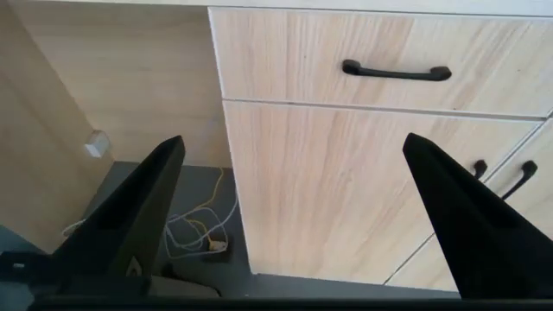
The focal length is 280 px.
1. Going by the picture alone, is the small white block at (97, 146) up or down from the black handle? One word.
down
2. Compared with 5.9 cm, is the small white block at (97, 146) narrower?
no
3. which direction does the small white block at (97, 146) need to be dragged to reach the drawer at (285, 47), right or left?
right
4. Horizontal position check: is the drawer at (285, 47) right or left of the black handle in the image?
left
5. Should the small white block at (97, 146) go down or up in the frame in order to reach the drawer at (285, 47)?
up
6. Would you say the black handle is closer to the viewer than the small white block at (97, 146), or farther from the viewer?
closer
